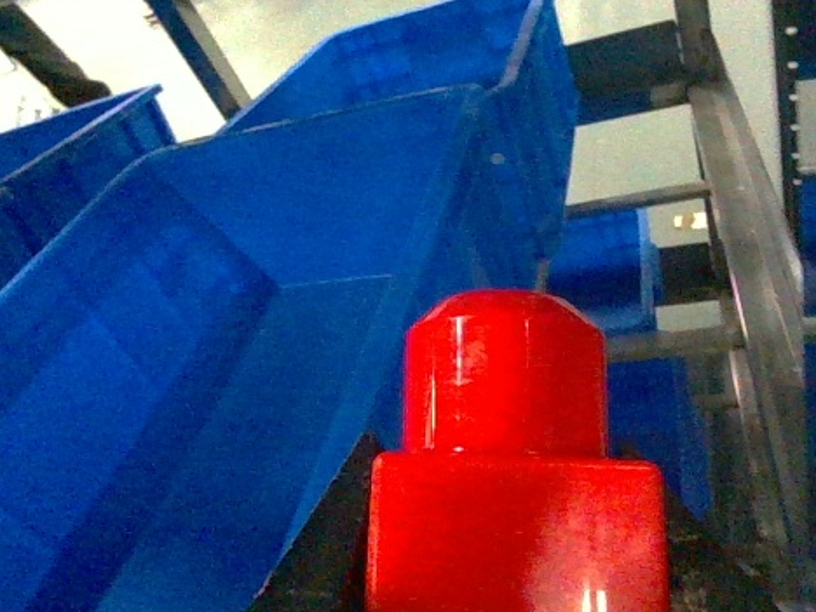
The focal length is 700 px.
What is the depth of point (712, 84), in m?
0.806
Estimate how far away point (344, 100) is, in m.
0.970
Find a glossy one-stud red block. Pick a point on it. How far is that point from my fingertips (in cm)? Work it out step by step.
Where the fingertips would meet: at (490, 402), depth: about 10.1 cm
Glossy one-stud red block: at (513, 536), depth: about 6.9 cm
Forward = object depth - fingertip depth = 6.9 - 10.1 = -3.2 cm
Right of the fingertips: about -0.1 cm
Down from the fingertips: about 0.6 cm
Distance = sqrt(forward^2 + right^2 + down^2) = sqrt((-3.2)^2 + (-0.1)^2 + 0.6^2) = 3.3 cm
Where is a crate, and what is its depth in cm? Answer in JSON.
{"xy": [494, 39], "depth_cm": 92.1}
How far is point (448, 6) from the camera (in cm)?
91.2
